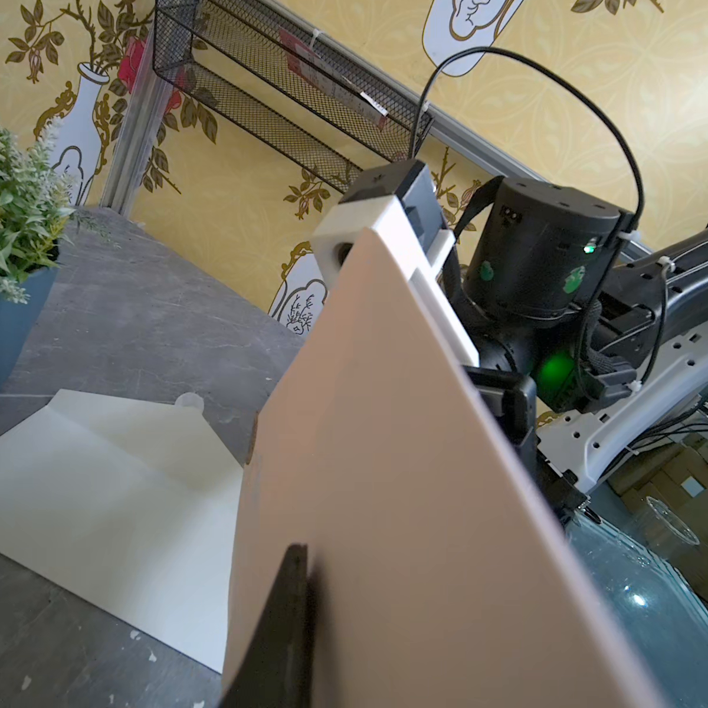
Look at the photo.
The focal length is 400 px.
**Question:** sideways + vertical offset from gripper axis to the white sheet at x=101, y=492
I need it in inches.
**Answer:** The gripper should go 6.6 inches to the left and 5.8 inches down.

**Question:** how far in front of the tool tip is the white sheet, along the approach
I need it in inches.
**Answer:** Approximately 6.4 inches.

